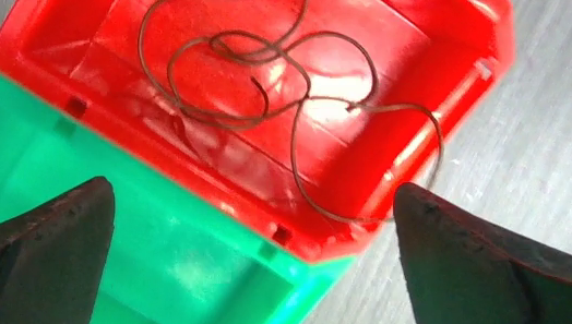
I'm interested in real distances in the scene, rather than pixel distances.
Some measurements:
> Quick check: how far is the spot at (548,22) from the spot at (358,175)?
129 millimeters
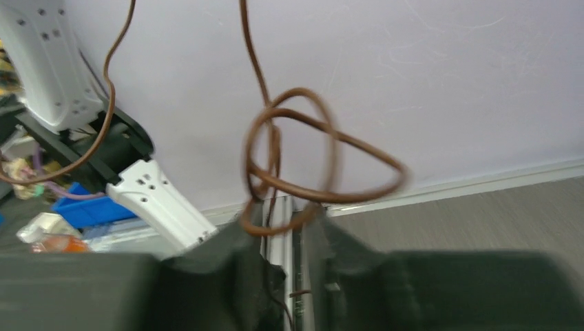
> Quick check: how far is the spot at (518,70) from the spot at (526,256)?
680 millimeters
